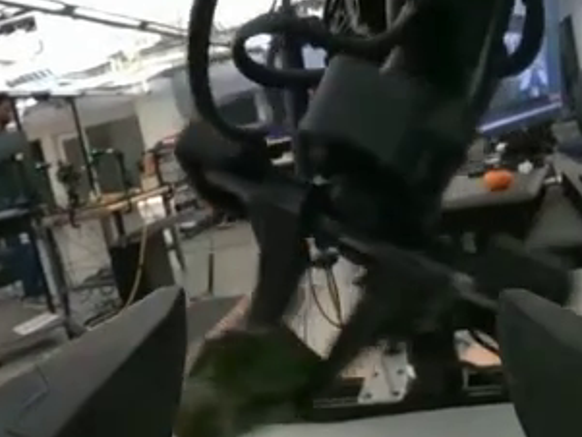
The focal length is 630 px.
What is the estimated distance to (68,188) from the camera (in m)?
4.582

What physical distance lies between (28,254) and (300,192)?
4.189 metres

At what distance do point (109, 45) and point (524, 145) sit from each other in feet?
13.940

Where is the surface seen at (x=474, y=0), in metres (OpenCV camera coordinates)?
(0.071, -0.085, 0.242)

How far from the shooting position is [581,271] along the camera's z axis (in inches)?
37.77

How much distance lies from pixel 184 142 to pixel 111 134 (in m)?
4.912

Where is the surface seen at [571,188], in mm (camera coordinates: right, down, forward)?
(523, -56, 1168)

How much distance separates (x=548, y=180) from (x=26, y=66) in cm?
447.3

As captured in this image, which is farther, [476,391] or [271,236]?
[476,391]

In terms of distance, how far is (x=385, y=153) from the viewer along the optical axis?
0.807ft

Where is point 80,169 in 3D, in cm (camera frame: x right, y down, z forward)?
(-156.4, -36.7, 462.6)

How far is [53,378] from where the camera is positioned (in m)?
0.072

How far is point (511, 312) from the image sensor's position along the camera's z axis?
103 millimetres

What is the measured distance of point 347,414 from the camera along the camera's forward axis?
67.2cm

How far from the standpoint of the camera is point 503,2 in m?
0.245

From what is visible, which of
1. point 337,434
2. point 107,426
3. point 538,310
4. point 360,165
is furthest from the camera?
point 337,434

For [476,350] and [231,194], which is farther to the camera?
[476,350]

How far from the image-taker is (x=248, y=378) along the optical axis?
25.7 cm

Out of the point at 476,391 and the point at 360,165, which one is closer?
the point at 360,165

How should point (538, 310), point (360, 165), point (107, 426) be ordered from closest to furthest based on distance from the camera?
point (107, 426), point (538, 310), point (360, 165)

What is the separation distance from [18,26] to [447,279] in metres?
5.182

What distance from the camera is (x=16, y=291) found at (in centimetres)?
416.7

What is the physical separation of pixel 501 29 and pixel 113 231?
4371mm
